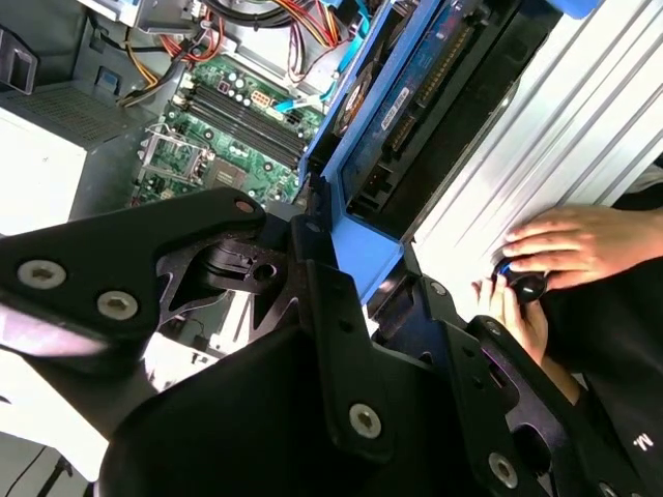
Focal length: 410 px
Could you work out the distance between the point at [168, 204] and the point at [626, 127]?
(A) 112.3 cm
(B) 54.4 cm
B

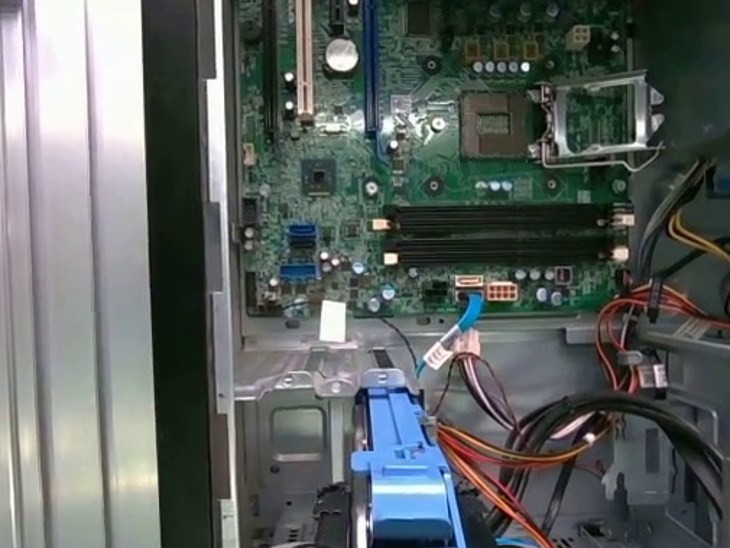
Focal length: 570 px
Could you work out the distance between the point at [208, 246] and the point at [437, 130]?
(A) 74.6 cm
(B) 19.6 cm
(C) 47.8 cm
(D) 30.6 cm
B

